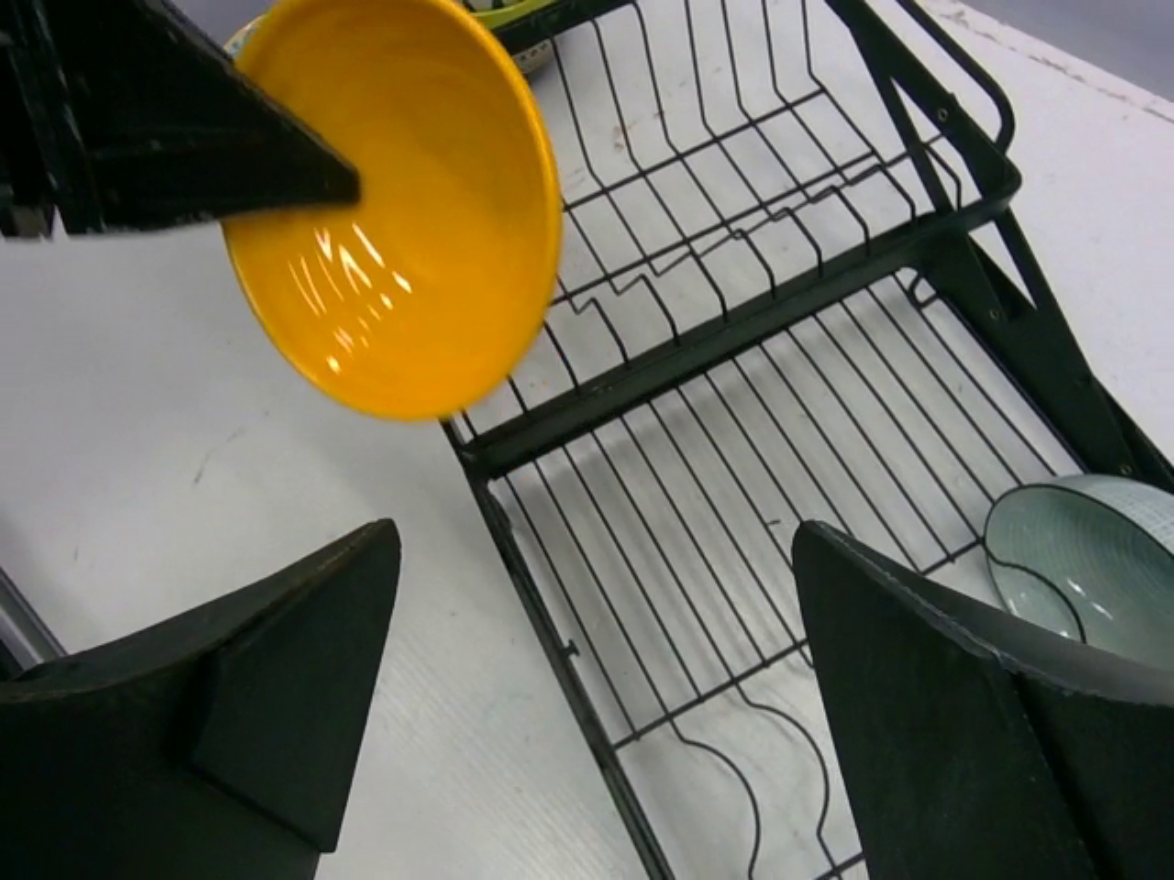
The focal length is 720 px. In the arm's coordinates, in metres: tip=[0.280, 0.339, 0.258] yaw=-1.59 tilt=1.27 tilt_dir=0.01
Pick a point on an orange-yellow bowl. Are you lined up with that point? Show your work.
Orange-yellow bowl: pixel (406, 301)
Going straight down, the gripper lands at: (648, 666)
Error right in the picture ≈ -0.074 m
Error up in the picture ≈ 0.106 m
Picture right, in the arm's axes = (cos(yaw), sin(yaw)) = (cos(-1.59), sin(-1.59)) = (-0.019, -1.000)
Picture up, in the arm's axes = (-sin(yaw), cos(yaw)) = (1.000, -0.019)
Move = error right * picture right + error up * picture up = -0.074 * (-0.019, -1.000) + 0.106 * (1.000, -0.019) = (0.107, 0.072) m
Target = tip + move = (0.280, 0.339) + (0.107, 0.072) = (0.387, 0.411) m
Distance to move = sqrt(0.107^2 + 0.072^2) = 0.129 m
Lined up (within 0.02 m)? 0.129 >= 0.02, so no
